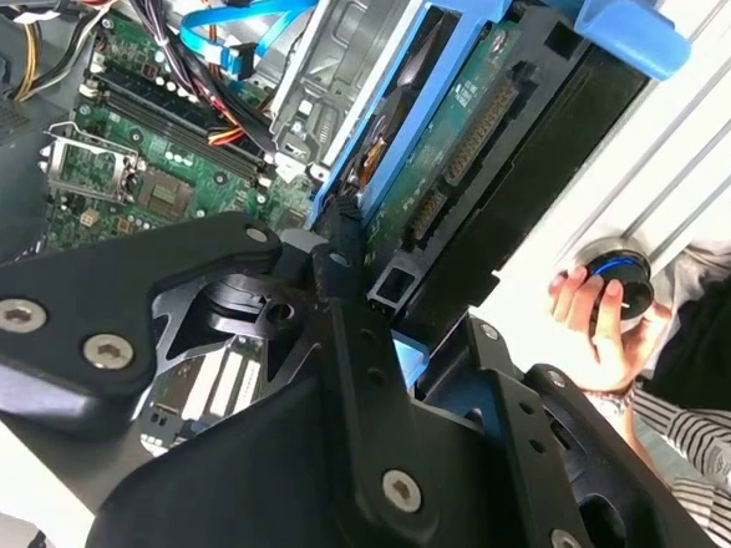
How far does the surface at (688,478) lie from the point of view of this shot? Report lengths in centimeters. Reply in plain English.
Along the camera's viewing axis, the surface at (688,478) is 67.7 centimeters out.
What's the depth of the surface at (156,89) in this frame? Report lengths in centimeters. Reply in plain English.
The surface at (156,89) is at a depth of 37.8 centimeters.
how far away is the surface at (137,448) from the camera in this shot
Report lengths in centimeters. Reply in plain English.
The estimated depth of the surface at (137,448) from the camera is 6.6 centimeters.
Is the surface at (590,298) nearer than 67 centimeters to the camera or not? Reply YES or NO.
YES
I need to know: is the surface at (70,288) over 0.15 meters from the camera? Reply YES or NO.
NO
